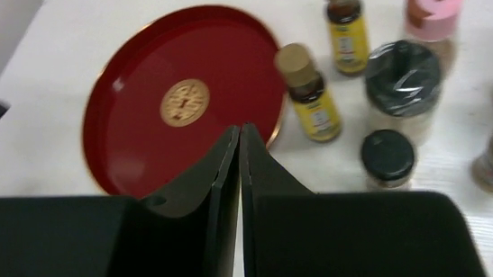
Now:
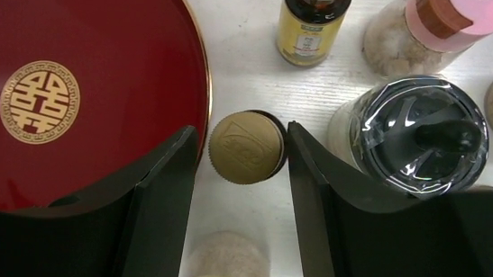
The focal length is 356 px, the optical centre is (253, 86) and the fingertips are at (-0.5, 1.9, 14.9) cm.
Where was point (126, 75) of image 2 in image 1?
[238, 84]
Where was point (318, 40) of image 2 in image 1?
[351, 42]
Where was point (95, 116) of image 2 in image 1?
[217, 108]
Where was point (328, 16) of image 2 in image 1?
[348, 18]
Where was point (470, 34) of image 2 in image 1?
[434, 20]
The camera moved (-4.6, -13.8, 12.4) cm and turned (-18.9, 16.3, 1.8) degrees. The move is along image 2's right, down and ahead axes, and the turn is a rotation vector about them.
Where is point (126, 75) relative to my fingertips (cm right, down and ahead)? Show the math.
Same point in image 1: (238, 84)
Lens distortion: small
Corrected for the turn = (238, 84) rotated by (18.9, -16.3, -1.8) degrees = (125, -40)
Parallax in y = -40 - 75 = -115 px
Pixels from centre = -40 - 86 = -126 px
Depth = (focal length × move down - pixels from centre × move ahead) / parallax = (356 × (-13.8) - (-126) × 12.4) / (-115) = (-4912.8 - (-1562.4)) / (-115) = -3350.4 / (-115) = 29.1 cm
Right of the camera = (x - centre x) × depth / focal length = (126 - 253) × 29.1 / 356 = -10.4 cm
Down from the camera = (y - centre y) × depth / focal length = (75 - 86) × 29.1 / 356 = -0.9 cm
Offset = (right, down, depth) - fingertips = (-10.4, -0.9, 29.1) - (-0.5, 1.9, 14.9) = (-9.9, -2.8, 14.2) cm
If I closed now, would that point be between the fingertips? no
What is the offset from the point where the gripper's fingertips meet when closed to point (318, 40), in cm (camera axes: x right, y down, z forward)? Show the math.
Same point in image 1: (351, 42)
Lens distortion: small
Corrected for the turn = (351, 42) rotated by (18.9, -16.3, -1.8) degrees = (248, -85)
Parallax in y = -85 - 40 = -125 px
Pixels from centre = -85 - 86 = -171 px
Depth = (focal length × move down - pixels from centre × move ahead) / parallax = (356 × (-13.8) - (-171) × 12.4) / (-125) = (-4912.8 - (-2120.4)) / (-125) = -2792.4 / (-125) = 22.3 cm
Right of the camera = (x - centre x) × depth / focal length = (318 - 253) × 22.3 / 356 = 4.1 cm
Down from the camera = (y - centre y) × depth / focal length = (40 - 86) × 22.3 / 356 = -2.9 cm
Offset = (right, down, depth) - fingertips = (4.1, -2.9, 22.3) - (-0.5, 1.9, 14.9) = (4.6, -4.8, 7.4) cm
If I closed now, would that point be between the fingertips? no
